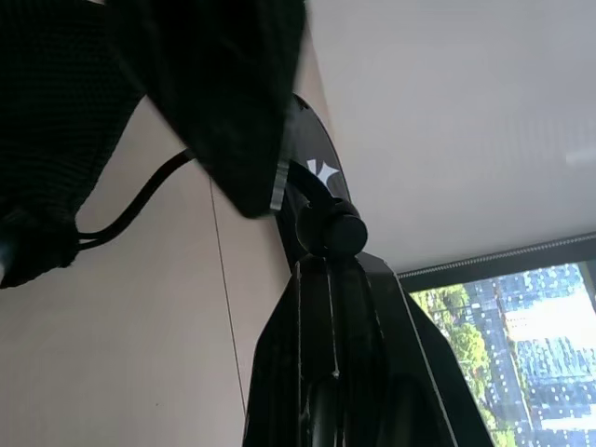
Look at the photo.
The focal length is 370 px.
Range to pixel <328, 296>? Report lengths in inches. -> Its depth is about 2.9 inches.
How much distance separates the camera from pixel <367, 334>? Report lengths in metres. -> About 0.065 metres.
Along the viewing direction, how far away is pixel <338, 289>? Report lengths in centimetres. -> I'd say 7.5 centimetres.
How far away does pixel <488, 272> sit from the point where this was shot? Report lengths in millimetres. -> 729 millimetres or so.
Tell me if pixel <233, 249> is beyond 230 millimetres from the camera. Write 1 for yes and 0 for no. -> 1
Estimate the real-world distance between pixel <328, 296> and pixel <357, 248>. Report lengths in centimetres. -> Straight line: 2.0 centimetres.
